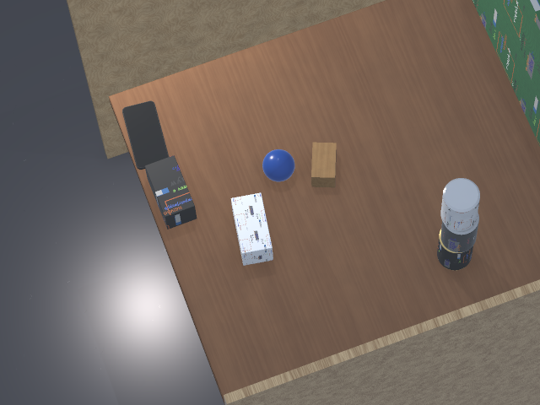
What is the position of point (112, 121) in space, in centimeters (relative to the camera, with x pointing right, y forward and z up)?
(-40.2, 545.2, 20.6)

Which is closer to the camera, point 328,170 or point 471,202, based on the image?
point 471,202

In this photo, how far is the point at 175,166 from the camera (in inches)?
180.06

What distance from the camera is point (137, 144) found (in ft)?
15.31

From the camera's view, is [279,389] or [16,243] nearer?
[279,389]

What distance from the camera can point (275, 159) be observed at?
457.6 cm

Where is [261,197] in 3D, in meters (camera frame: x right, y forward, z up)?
(-0.019, 4.539, 0.010)

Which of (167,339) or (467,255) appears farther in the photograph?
(167,339)

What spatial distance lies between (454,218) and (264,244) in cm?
44.5

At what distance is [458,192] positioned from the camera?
425.2cm

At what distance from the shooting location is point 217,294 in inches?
178.64

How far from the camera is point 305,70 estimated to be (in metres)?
4.73

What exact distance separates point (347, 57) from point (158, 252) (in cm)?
102.3

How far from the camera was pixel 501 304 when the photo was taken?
426.8 cm

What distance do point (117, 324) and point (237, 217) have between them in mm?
1031

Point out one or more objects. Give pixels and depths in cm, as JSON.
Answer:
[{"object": "ball", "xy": [278, 165], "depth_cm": 457.3}, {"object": "box", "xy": [252, 229], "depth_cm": 451.3}]

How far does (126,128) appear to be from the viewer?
4.68 metres

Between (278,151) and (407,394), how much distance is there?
0.59 m
